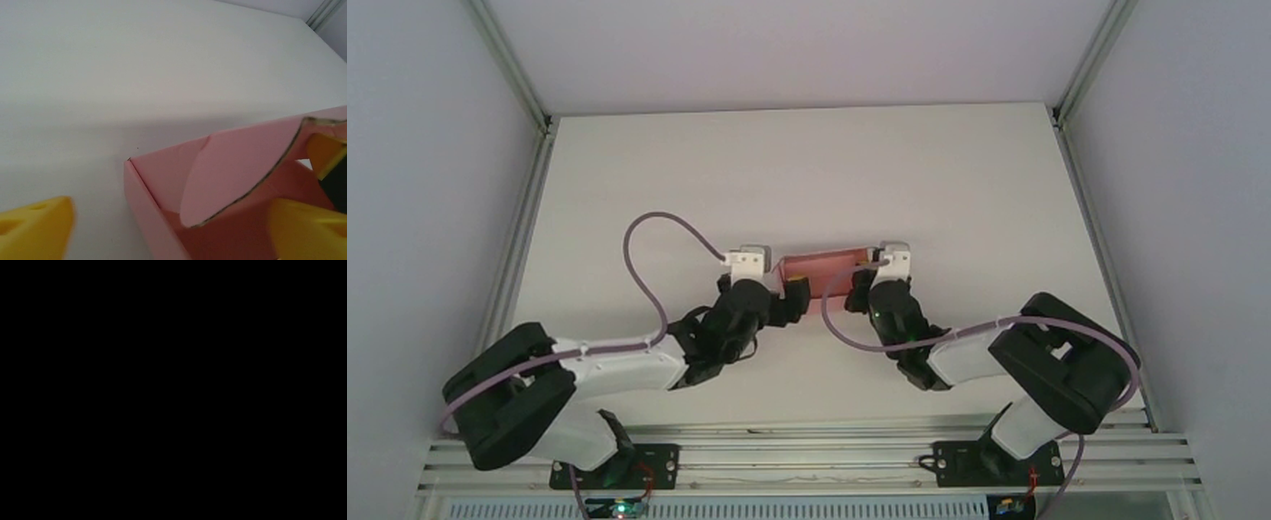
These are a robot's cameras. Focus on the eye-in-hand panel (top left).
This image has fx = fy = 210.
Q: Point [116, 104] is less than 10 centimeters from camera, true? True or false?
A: False.
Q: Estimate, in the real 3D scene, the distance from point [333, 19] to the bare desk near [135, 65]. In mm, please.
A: 680 millimeters.
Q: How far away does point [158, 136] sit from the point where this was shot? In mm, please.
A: 239 millimeters.
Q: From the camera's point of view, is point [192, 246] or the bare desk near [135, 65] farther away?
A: The bare desk near [135, 65].
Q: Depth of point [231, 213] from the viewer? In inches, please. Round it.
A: 8 inches.
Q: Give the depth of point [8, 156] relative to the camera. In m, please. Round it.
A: 0.18 meters.
